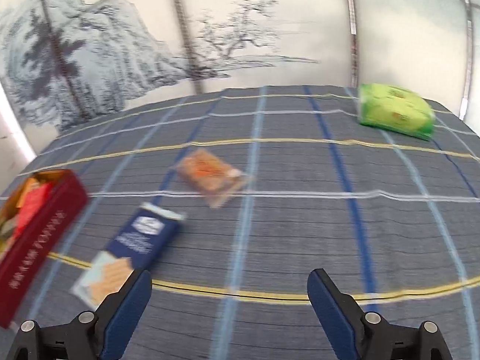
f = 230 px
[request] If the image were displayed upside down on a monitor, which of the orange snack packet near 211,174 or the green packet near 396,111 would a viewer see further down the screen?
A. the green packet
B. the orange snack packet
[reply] A.
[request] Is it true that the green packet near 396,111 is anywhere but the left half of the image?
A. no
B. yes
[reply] B.
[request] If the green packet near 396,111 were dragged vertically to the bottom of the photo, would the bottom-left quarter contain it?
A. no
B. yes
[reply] A.
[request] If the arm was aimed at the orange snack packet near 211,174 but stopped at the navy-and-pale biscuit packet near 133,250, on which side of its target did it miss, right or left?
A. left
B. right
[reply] A.
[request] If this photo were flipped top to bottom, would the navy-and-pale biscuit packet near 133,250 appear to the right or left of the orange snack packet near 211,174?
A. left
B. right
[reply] A.
